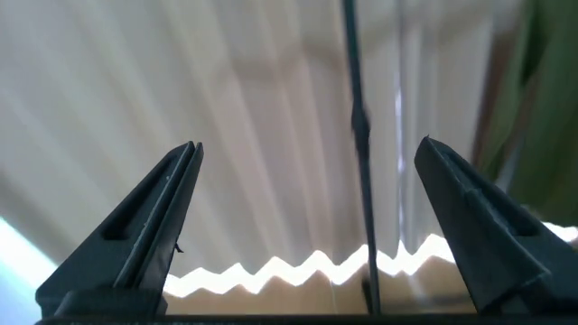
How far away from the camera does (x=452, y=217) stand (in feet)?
0.38

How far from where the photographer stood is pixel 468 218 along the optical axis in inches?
4.23

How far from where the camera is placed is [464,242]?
11.4 centimetres
